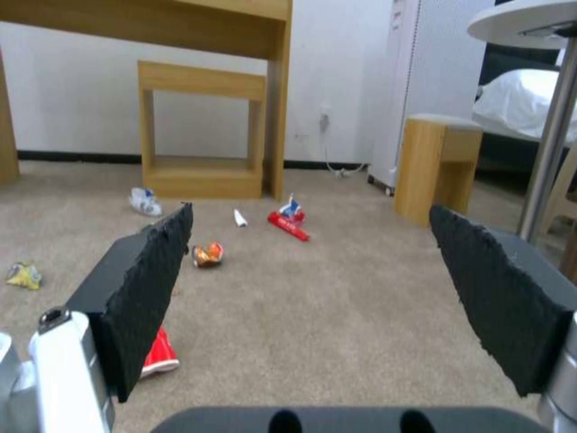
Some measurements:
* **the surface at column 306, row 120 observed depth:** 215.5 centimetres
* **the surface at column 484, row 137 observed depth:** 244.6 centimetres
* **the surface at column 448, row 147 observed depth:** 139.1 centimetres
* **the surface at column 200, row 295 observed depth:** 81.8 centimetres
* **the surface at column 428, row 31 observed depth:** 162.7 centimetres
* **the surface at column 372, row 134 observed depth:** 232.5 centimetres
